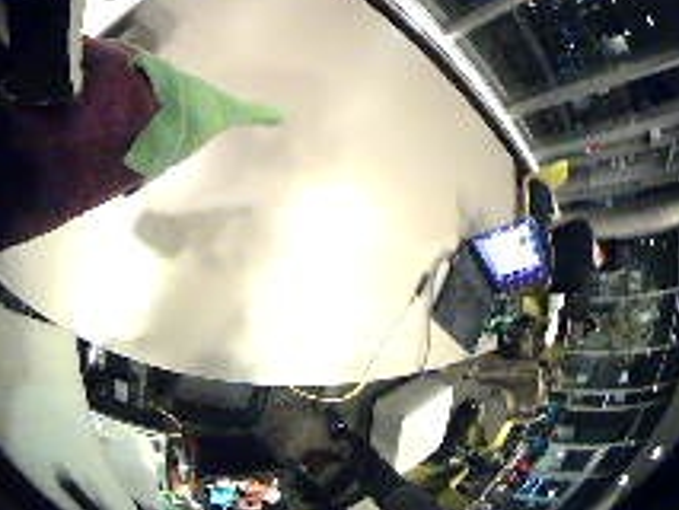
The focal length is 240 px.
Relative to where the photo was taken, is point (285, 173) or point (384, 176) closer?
point (285, 173)

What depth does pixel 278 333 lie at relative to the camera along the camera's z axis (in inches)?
16.15

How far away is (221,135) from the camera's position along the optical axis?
12.23 inches

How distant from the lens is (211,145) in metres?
0.31

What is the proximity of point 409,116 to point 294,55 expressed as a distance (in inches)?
13.57

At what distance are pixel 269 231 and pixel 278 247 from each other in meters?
0.03

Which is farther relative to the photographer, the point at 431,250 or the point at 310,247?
the point at 431,250

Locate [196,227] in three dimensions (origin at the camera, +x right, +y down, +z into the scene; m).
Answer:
(-0.206, -0.028, 0.316)

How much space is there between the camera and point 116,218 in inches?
9.86

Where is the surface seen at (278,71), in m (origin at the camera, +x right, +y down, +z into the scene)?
(-0.113, -0.323, 0.338)

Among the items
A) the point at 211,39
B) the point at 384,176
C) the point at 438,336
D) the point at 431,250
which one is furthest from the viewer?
the point at 438,336

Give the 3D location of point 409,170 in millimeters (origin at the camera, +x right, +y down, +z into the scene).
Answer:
(178, -201, 557)

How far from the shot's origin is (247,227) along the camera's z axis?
1.177ft

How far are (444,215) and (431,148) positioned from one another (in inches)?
7.71

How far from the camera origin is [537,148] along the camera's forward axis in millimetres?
2577

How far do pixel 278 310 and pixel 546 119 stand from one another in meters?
4.42

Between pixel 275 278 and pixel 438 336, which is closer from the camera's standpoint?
pixel 275 278

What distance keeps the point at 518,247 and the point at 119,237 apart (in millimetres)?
938

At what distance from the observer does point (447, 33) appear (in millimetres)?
1272

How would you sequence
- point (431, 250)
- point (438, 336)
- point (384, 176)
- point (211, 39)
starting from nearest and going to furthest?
point (211, 39) → point (384, 176) → point (431, 250) → point (438, 336)

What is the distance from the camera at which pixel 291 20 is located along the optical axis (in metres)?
0.33

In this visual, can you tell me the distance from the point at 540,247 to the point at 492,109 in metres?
1.91

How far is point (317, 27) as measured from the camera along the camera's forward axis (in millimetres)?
359
